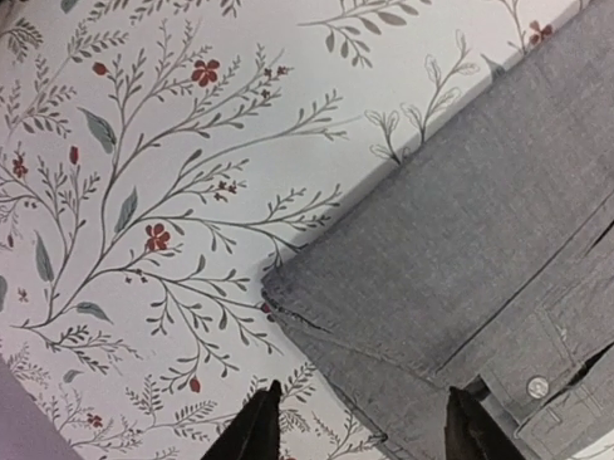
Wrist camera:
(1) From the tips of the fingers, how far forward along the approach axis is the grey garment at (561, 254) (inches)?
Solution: 4.3 inches
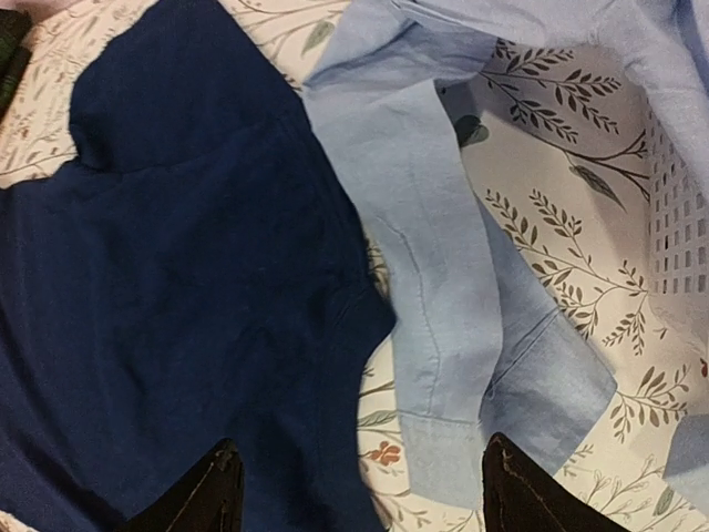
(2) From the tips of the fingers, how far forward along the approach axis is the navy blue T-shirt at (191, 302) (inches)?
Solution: 4.9 inches
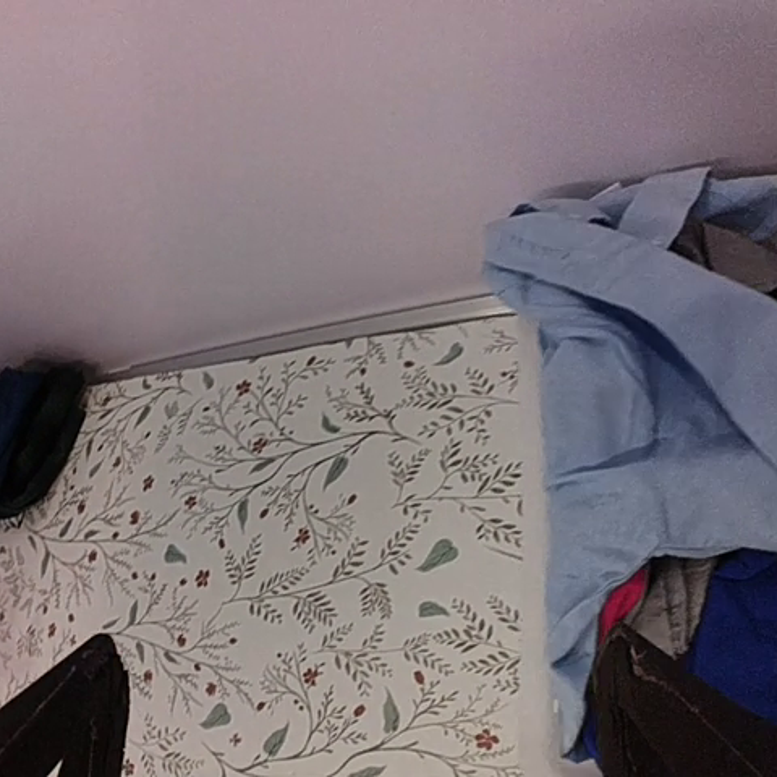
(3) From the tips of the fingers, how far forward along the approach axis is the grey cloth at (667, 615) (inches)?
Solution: 2.9 inches
